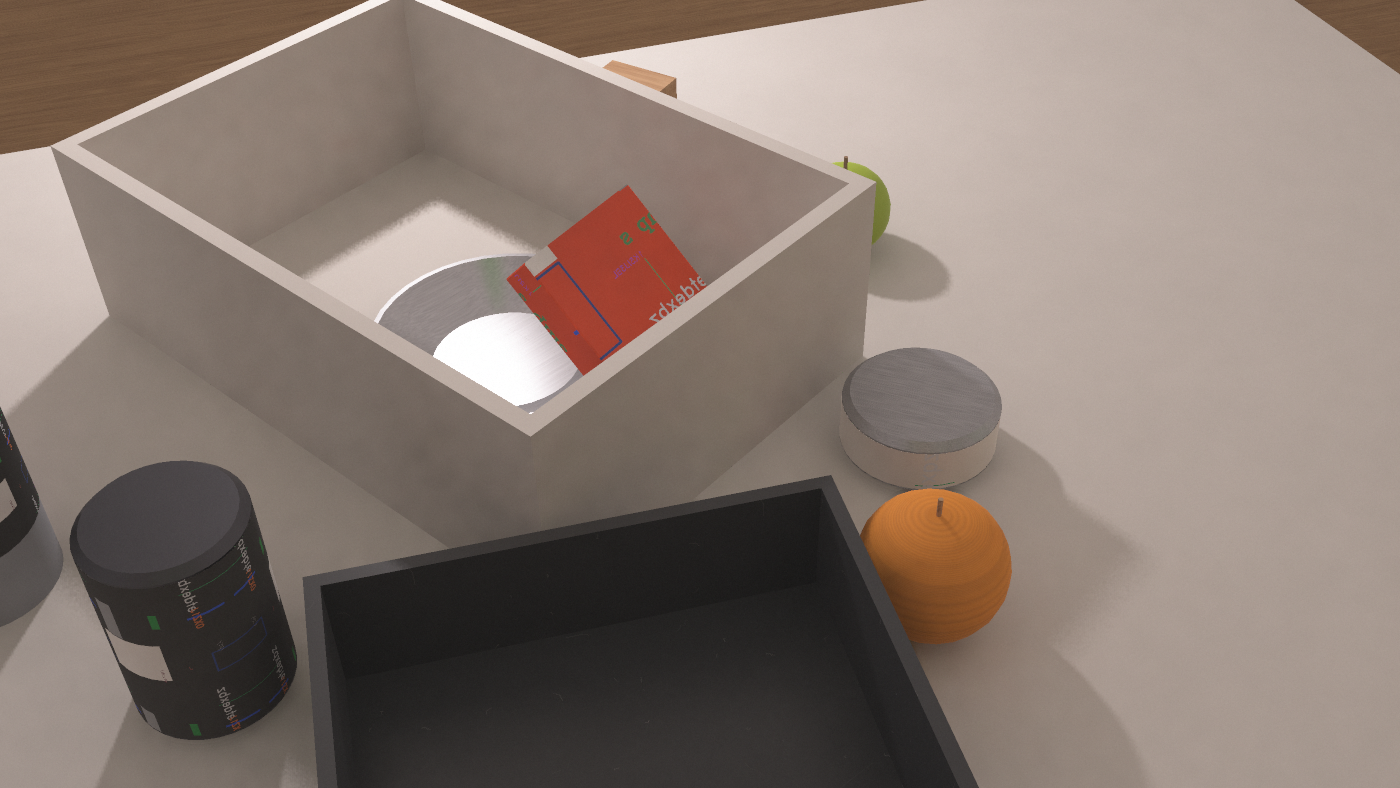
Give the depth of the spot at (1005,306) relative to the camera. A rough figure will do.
90 centimeters.
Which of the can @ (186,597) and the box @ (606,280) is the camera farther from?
The box.
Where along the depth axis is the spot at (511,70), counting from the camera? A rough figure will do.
93 centimeters.
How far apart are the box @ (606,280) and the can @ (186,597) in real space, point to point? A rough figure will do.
29 centimeters.
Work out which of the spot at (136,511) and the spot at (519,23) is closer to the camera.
The spot at (136,511).
